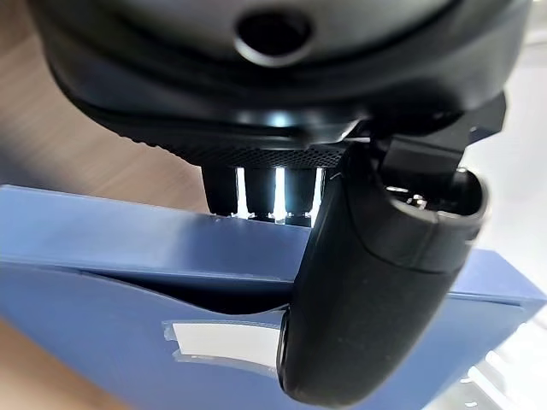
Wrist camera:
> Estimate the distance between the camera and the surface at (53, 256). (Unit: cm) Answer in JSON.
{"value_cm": 9.6}
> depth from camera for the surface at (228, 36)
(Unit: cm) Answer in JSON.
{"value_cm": 4.1}
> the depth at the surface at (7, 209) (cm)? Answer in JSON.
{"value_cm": 10.1}
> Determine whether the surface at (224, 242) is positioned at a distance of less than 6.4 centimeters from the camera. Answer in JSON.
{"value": false}
